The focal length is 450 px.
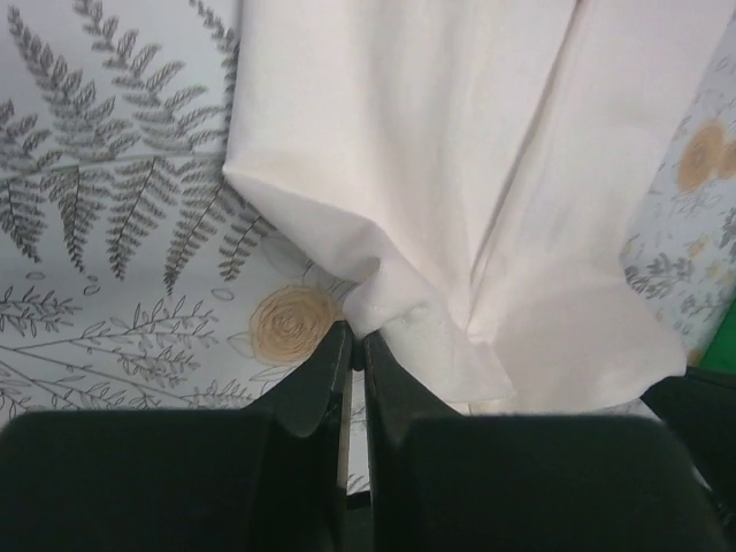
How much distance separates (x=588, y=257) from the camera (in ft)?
0.852

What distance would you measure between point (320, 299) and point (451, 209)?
73 mm

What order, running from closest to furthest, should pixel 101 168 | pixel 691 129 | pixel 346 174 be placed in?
1. pixel 101 168
2. pixel 346 174
3. pixel 691 129

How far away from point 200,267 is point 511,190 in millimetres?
151

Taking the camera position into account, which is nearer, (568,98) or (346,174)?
(346,174)

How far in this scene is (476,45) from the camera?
0.616 ft

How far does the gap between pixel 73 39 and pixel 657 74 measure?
27.5cm

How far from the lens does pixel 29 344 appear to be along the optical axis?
0.155 m

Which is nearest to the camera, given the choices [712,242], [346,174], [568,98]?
[346,174]

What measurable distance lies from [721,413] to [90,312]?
0.887 ft

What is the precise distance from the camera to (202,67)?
0.147 m

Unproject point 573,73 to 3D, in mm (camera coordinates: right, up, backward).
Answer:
(104, 101, -217)

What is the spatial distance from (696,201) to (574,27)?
0.604ft

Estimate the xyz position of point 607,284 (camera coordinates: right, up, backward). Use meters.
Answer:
(0.149, -0.003, -0.268)

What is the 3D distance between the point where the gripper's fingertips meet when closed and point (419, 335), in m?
0.024

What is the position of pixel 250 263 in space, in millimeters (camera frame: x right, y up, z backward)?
(-44, 7, -181)

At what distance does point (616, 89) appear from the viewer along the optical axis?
235 mm

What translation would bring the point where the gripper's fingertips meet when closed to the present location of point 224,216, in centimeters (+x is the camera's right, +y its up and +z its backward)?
(-4.9, 4.2, -2.0)

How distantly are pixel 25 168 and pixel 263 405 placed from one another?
0.378 ft

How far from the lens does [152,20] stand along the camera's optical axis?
13.5cm

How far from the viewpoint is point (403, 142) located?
18.9 centimetres

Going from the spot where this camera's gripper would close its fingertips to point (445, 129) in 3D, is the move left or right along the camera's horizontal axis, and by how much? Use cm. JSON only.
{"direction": "right", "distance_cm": 3.9}

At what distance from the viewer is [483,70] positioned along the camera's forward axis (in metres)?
0.195

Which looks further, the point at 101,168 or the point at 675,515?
the point at 101,168

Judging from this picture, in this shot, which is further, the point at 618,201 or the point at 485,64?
the point at 618,201

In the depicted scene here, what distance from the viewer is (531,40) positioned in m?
0.200

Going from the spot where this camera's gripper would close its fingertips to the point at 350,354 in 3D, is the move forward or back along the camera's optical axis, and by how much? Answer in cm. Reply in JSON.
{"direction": "back", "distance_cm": 2.1}
